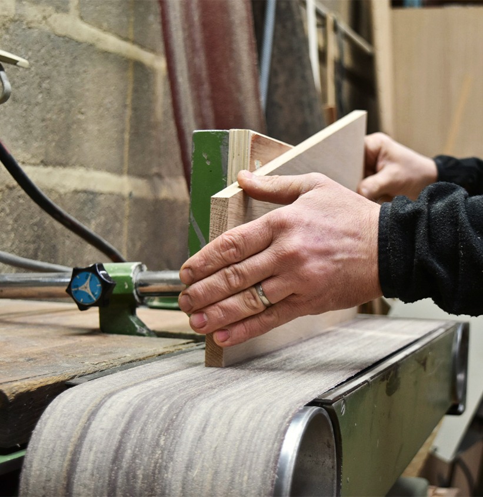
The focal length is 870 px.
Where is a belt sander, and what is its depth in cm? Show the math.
Pixel: (257, 419)
Edge pixels: (24, 462), (462, 380)
Span in pixels = √((462 - 24)² + (462 - 380)²) = 446 px
Physical span ≈ 33.0 cm
Distance from the camera = focal length · physical span / span in pixels = 870 · 33.0 / 446 = 64.4 cm
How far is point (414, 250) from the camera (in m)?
0.76
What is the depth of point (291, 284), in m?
0.76
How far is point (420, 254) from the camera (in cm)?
74.6
